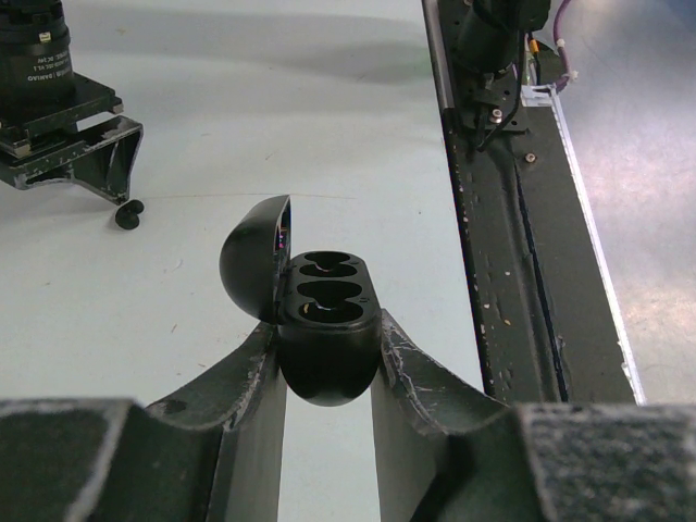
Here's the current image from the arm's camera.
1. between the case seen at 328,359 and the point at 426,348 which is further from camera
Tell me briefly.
The point at 426,348, I'd say.
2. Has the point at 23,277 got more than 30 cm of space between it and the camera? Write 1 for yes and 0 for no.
1
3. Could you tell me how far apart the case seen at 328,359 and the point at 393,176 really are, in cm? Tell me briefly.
Around 36.3 cm.
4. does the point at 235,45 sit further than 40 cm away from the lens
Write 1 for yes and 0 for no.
1
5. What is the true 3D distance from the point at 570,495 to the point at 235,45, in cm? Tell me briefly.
53.7 cm
